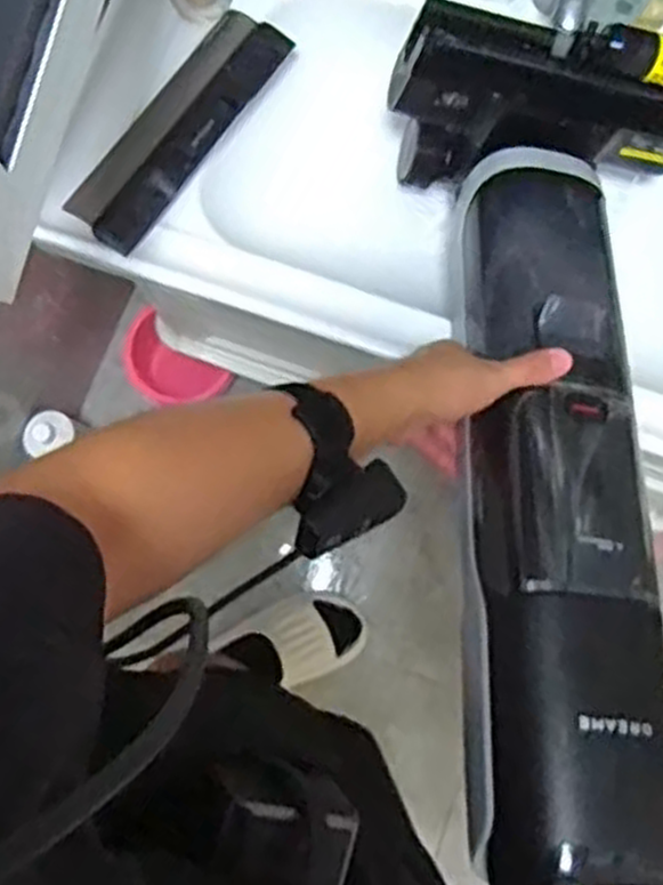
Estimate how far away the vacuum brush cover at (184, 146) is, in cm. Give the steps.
Opposite edges: (265, 22), (93, 234)
Physical size ≈ 25.8 cm
Size in the image = √((265 − 93)² + (234 − 22)²) = 273 px
Focal length ≈ 880 px
Distance = focal length × physical size ÷ size in the image = 880 × 25.8 ÷ 273 = 83.2 cm
